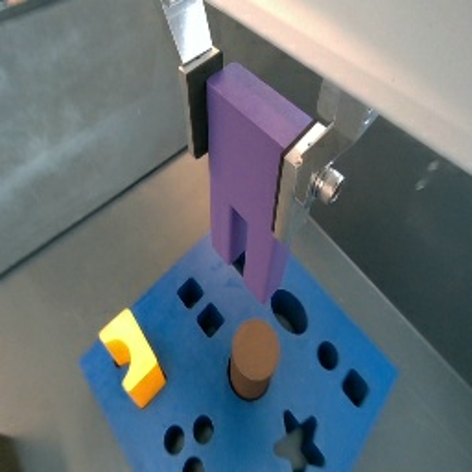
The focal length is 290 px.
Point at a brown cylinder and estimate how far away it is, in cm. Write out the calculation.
Position in the image: (257, 349)
Endpoints: (231, 356), (276, 362)
Size in the image = √((276 − 231)² + (362 − 356)²) = 45 px
True size ≈ 3.8 cm
Depth = focal length × true size / size in the image = 290 × 3.8 / 45 = 24.5 cm
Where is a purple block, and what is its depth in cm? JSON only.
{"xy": [251, 126], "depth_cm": 12.5}
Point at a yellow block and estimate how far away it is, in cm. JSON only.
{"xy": [124, 338], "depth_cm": 24.3}
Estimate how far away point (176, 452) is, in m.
0.28
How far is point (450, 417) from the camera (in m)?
0.32
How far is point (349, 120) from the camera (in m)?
0.10
